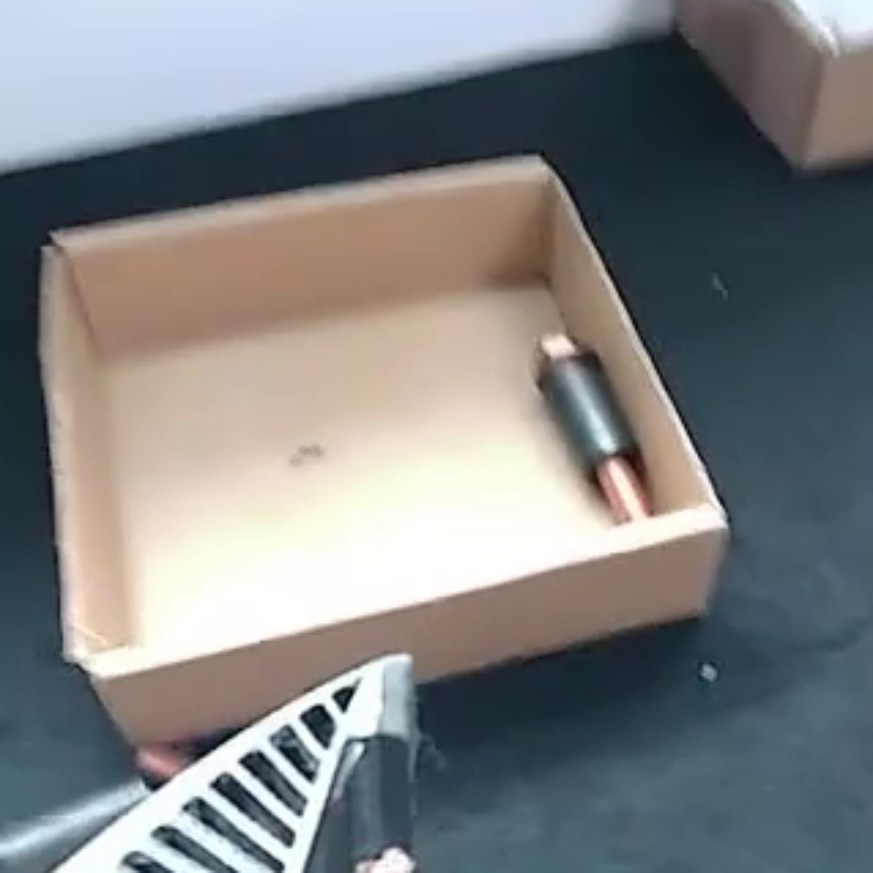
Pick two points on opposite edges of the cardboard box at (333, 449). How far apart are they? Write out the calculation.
Actual size: about 16.2 cm
Edges: (55, 496), (665, 394)
Size in the image = sqrt((665 - 55)^2 + (496 - 394)^2) = 618 px
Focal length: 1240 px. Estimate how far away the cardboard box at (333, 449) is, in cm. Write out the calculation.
Depth = focal length * actual size / size in the image = 1240 * 16.2 / 618 = 32.5 cm
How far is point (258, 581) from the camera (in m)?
0.332
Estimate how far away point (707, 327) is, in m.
0.396
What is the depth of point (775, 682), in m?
0.312
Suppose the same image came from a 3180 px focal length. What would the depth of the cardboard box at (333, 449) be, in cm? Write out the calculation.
Depth = focal length * actual size / size in the image = 3180 * 16.2 / 618 = 83.4 cm
